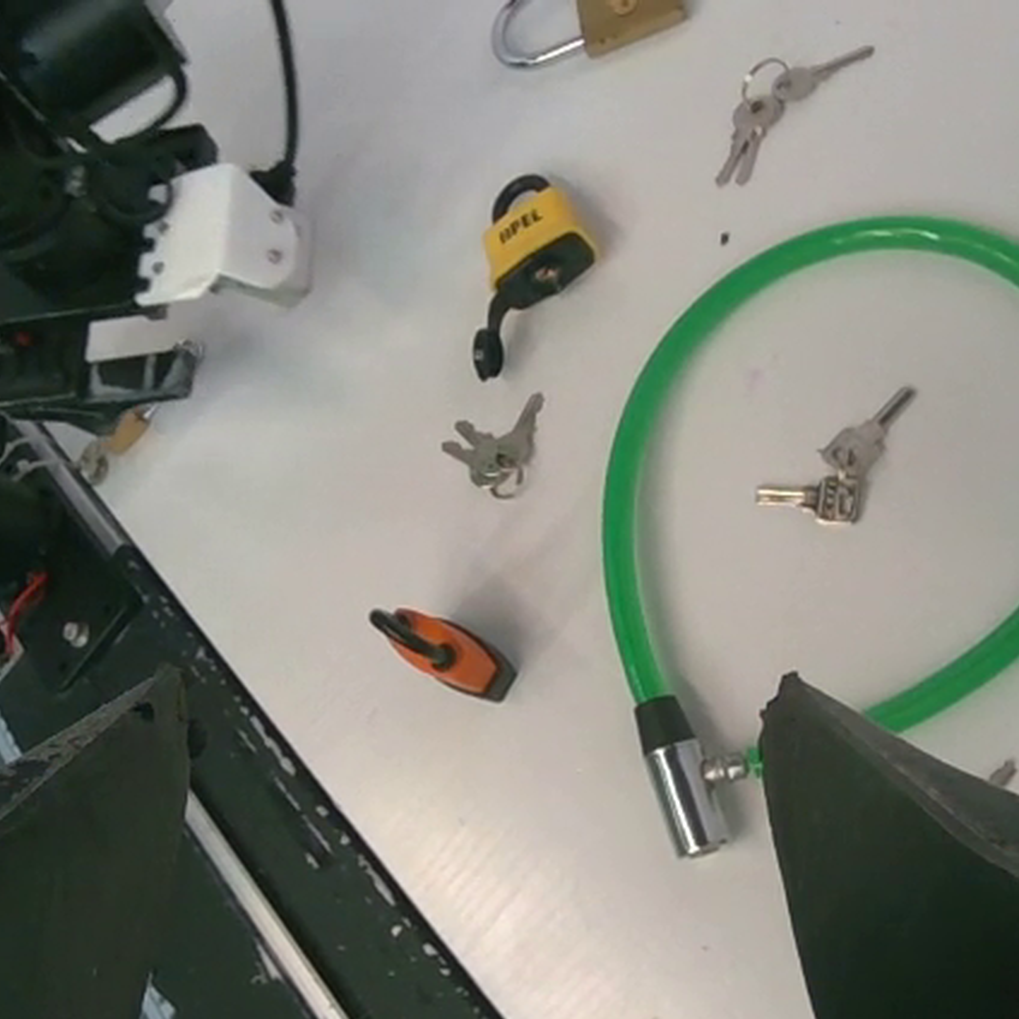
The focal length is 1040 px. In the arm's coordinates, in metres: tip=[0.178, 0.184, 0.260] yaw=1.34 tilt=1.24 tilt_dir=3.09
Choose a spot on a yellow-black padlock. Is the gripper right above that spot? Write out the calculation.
Yellow-black padlock: pixel (541, 246)
Where the gripper would land: (827, 816)
Offset right in the image ≈ -0.093 m
Offset up in the image ≈ 0.249 m
Image right, in the arm's axes = (cos(yaw), sin(yaw)) = (cos(1.34), sin(1.34)) = (0.229, 0.973)
Image up, in the arm's axes = (-sin(yaw), cos(yaw)) = (-0.973, 0.229)
Move = offset right · image right + offset up · image up = -0.093 · (0.229, 0.973) + 0.249 · (-0.973, 0.229) = (-0.264, -0.033) m
New position = tip + move = (0.178, 0.184) + (-0.264, -0.033) = (-0.086, 0.151) m
Length of the move = √((-0.264)² + (-0.033)²) = 0.266 m
Lined up (within 0.02 m)? 0.266 ≥ 0.02, so no
